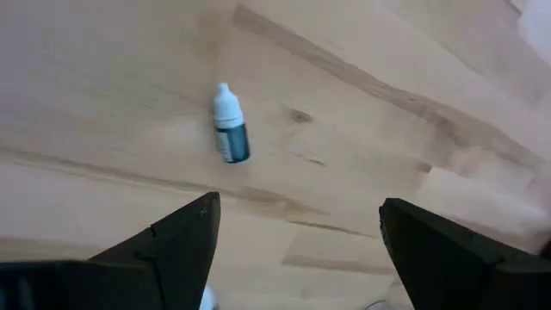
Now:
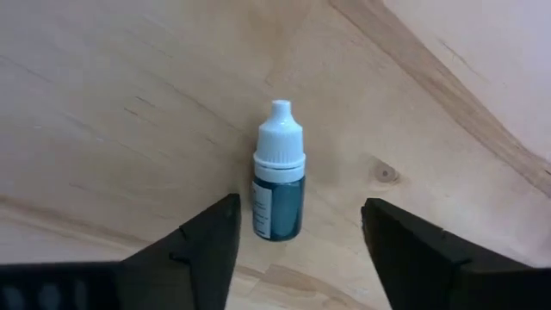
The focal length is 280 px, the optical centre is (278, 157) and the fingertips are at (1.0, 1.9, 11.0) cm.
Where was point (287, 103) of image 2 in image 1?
[226, 84]
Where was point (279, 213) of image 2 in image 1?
[234, 146]
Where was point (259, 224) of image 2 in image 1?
[224, 154]
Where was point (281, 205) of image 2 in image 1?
[234, 141]
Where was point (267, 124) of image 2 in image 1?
[216, 97]
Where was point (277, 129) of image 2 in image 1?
[222, 99]
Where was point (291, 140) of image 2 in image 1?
[231, 104]
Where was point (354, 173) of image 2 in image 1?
[277, 118]
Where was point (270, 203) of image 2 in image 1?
[227, 141]
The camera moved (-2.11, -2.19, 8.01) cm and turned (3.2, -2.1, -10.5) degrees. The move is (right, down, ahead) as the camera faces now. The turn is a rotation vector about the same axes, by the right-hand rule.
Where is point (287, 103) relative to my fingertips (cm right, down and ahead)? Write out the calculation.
Match in image 1: (226, 84)
Lens distortion: small
With the camera's turn undone = (226, 84) rotated by (-3.2, 2.1, 10.5) degrees = (250, 94)
Shift in x = 250 - 287 = -37 px
Pixels from centre = 250 - 278 = -28 px
Depth = (focal length · move right - pixels from centre · move ahead) / shift = (280 · (-2.11) - (-28) · 8.01) / (-37) = (-590.8 - (-224.28)) / (-37) = -366.52 / (-37) = 9.9 cm
Right of the camera = (x - centre x) · depth / focal length = (287 - 278) · 9.9 / 280 = 0.3 cm
Down from the camera = (y - centre y) · depth / focal length = (103 - 157) · 9.9 / 280 = -1.9 cm
From the fingertips = (right, down, depth) - fingertips = (0.3, -1.9, 9.9) - (1.0, 1.9, 11.0) = (-0.7, -3.8, -1.1) cm
Is that point where the fingertips would close? no
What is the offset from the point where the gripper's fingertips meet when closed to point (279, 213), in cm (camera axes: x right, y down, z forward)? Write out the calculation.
Match in image 1: (234, 146)
Lens distortion: small
With the camera's turn undone = (234, 146) rotated by (-3.2, 2.1, 10.5) degrees = (246, 155)
Shift in y = 155 - 213 = -58 px
Pixels from centre = 155 - 157 = -2 px
Depth = (focal length · move down - pixels from centre · move ahead) / shift = (280 · (-2.19) - (-2) · 8.01) / (-58) = (-613.2 - (-16.02)) / (-58) = -597.18 / (-58) = 10.3 cm
Right of the camera = (x - centre x) · depth / focal length = (279 - 278) · 10.3 / 280 = 0.0 cm
Down from the camera = (y - centre y) · depth / focal length = (213 - 157) · 10.3 / 280 = 2.1 cm
From the fingertips = (right, down, depth) - fingertips = (0.0, 2.1, 10.3) - (1.0, 1.9, 11.0) = (-1.0, 0.2, -0.7) cm
Is that point where the fingertips would close? yes
